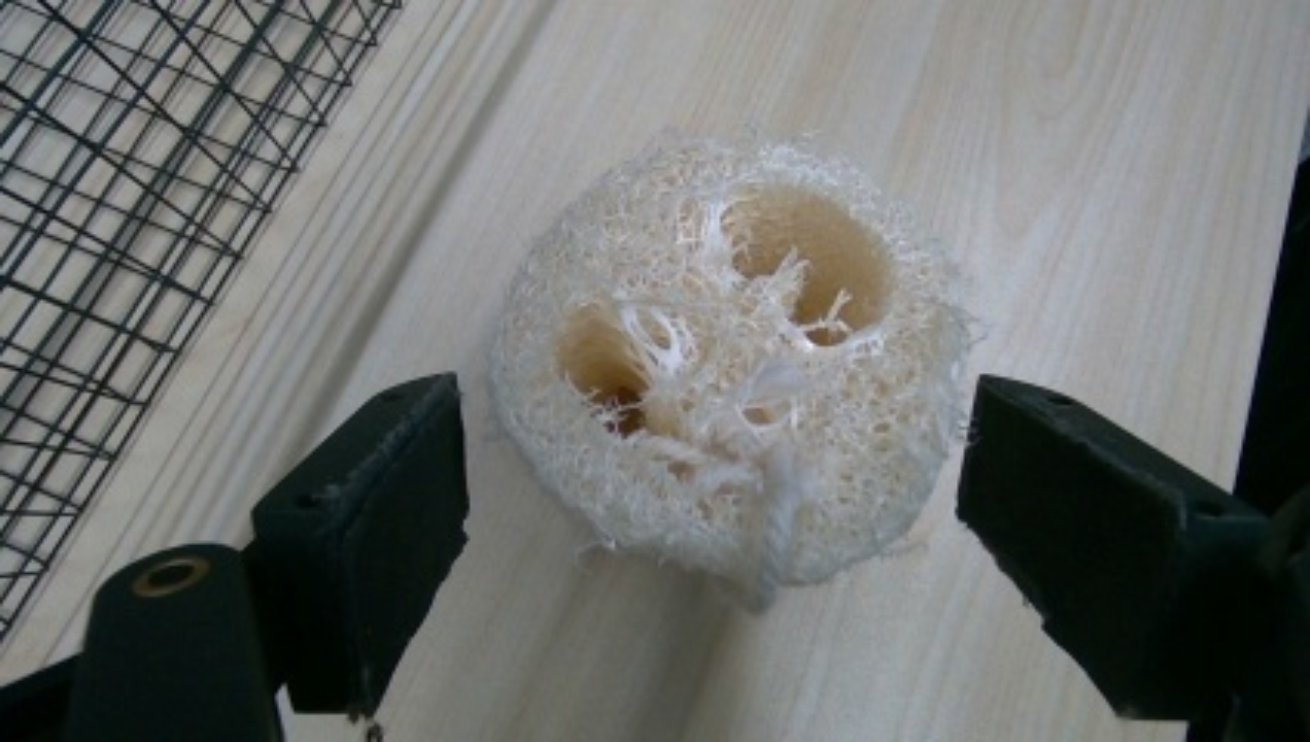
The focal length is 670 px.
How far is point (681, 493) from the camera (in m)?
0.075
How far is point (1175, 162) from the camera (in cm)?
18.1
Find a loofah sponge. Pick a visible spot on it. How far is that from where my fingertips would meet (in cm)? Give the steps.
Where the fingertips would meet: pixel (716, 409), depth ≈ 11.2 cm
Loofah sponge: pixel (730, 341), depth ≈ 8.3 cm
Ahead = object depth - fingertip depth = 8.3 - 11.2 = -2.9 cm
Right of the fingertips ≈ -0.1 cm
Down from the fingertips ≈ -1.0 cm
Distance = √(ahead² + right² + down²) = √((-2.9)² + (-0.1)² + (-1.0)²) = 3.1 cm
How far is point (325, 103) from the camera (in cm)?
17.6
